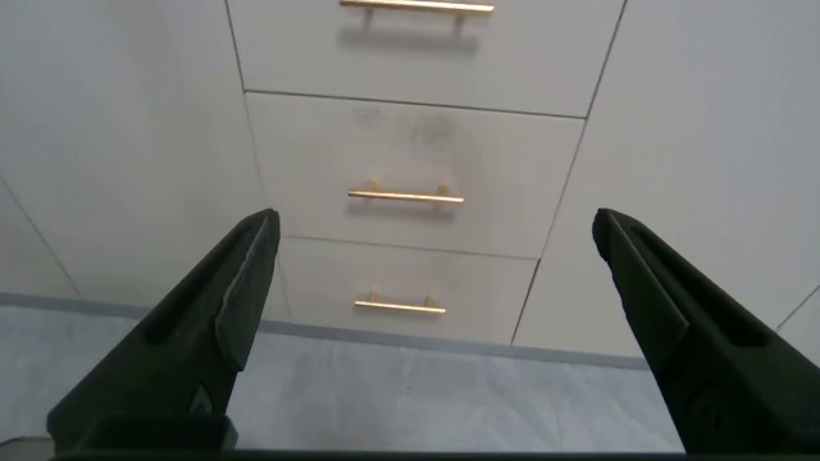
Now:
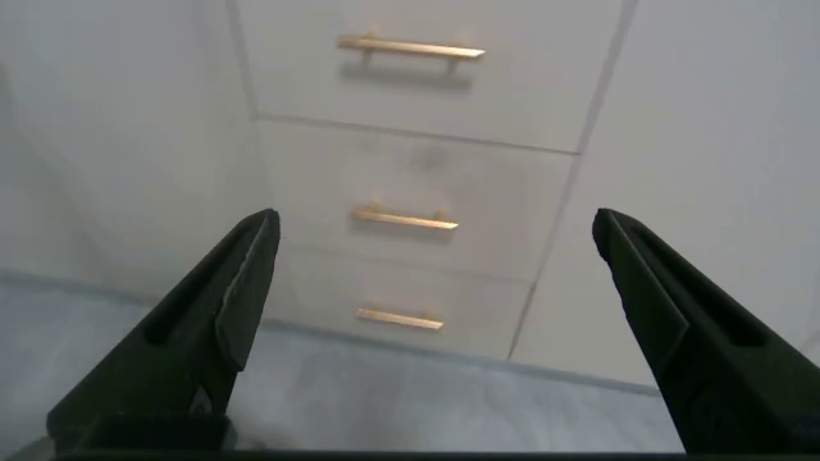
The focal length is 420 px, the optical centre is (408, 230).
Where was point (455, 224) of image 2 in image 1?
[460, 199]
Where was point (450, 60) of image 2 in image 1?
[456, 21]
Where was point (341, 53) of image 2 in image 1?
[342, 13]
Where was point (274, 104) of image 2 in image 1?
[267, 75]
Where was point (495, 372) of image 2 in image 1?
[496, 358]
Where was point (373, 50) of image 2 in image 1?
[375, 10]
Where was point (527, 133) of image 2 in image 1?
[534, 98]
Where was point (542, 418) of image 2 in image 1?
[547, 401]
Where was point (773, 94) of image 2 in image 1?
[777, 46]
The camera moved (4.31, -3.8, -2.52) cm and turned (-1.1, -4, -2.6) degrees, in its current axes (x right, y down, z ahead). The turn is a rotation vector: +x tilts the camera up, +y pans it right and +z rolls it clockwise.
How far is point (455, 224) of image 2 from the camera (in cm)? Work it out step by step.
In image 1: (460, 199)
Lens distortion: small
Corrected for the turn = (460, 199) rotated by (1.1, 4, 2.6) degrees = (492, 194)
Parallax in x = 492 − 455 = 37 px
Pixels from centre = 492 − 408 = 84 px
Depth = (focal length × move right − pixels from centre × move ahead) ÷ parallax = (420 × 4.31 − 84 × (-2.52)) ÷ 37 = (1810.2 − (-211.68)) ÷ 37 = 2021.88 ÷ 37 = 54.6 cm
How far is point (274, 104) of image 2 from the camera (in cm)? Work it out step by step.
In image 1: (267, 75)
Lens distortion: small
Corrected for the turn = (267, 75) rotated by (1.1, 4, 2.6) degrees = (305, 63)
Parallax in y = 63 − 104 = -41 px
Pixels from centre = 63 − 230 = -167 px
Depth = (focal length × move down − pixels from centre × move ahead) ÷ parallax = (420 × (-3.8) − (-167) × (-2.52)) ÷ (-41) = (-1596 − 420.84) ÷ (-41) = -2016.84 ÷ (-41) = 49.2 cm
